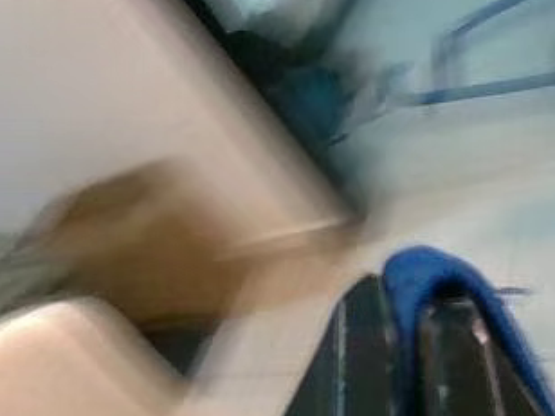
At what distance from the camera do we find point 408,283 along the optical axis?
3.90 inches

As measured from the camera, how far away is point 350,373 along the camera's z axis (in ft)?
0.27

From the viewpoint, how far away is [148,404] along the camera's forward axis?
2.250 feet

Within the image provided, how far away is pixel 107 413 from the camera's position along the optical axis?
2.313ft

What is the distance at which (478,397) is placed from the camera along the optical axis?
7.8 cm

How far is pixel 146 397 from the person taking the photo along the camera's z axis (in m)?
0.69
